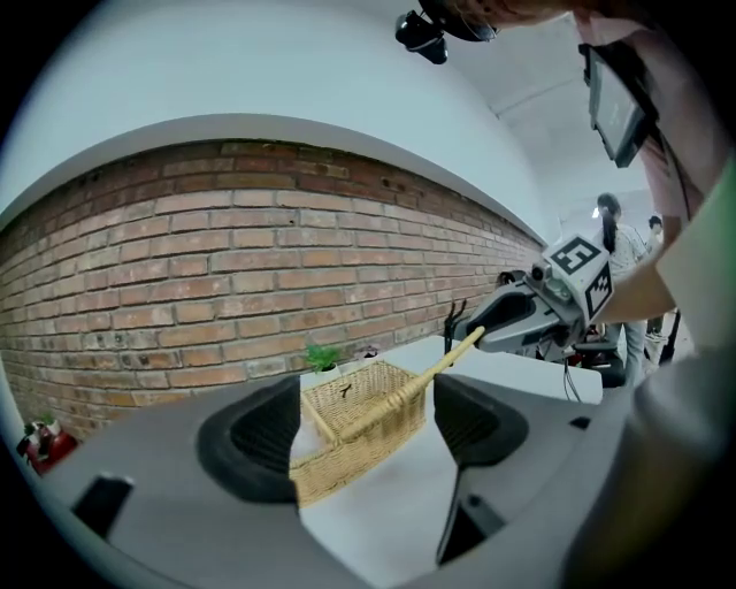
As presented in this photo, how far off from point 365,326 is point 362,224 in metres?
0.33

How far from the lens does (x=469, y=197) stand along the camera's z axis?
0.79m

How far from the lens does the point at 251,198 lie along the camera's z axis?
15.20 inches

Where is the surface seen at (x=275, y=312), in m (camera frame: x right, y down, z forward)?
(-0.251, 0.050, 0.432)

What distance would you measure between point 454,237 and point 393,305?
19.66 inches

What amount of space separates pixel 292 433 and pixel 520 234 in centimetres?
217.6

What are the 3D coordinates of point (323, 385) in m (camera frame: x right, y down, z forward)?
(-0.074, 0.151, 0.261)

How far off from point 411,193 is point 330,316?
22.85 inches

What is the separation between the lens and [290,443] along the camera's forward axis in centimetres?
6.6

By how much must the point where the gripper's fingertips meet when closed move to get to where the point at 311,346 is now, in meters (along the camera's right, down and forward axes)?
(-0.156, 0.083, 0.313)

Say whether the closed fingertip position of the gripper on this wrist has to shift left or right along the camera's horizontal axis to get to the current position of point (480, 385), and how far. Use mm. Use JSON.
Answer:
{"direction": "right", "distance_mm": 34}

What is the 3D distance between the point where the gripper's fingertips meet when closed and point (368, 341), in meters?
0.47

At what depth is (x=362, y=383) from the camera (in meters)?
0.30

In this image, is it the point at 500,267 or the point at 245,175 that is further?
the point at 500,267

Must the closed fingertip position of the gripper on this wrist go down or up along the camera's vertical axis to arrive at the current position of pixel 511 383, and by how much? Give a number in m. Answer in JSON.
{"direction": "down", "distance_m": 0.163}

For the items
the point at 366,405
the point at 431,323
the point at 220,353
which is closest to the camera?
the point at 366,405

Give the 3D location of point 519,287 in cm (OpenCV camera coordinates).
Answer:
(21.0, -1.0, 19.9)

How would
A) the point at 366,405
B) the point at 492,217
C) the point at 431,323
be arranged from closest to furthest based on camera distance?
the point at 366,405, the point at 431,323, the point at 492,217

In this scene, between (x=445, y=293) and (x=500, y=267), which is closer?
(x=445, y=293)

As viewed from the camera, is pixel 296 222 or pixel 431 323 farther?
pixel 431 323

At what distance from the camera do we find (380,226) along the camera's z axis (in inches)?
22.92

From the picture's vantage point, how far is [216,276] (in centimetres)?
35.6

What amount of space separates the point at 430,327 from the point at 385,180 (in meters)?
0.62

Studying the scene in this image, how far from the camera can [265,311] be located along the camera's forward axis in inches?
16.42

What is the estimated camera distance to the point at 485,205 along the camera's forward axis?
0.87 metres

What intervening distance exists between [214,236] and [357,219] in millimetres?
418

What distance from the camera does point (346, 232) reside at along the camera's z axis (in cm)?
52.4
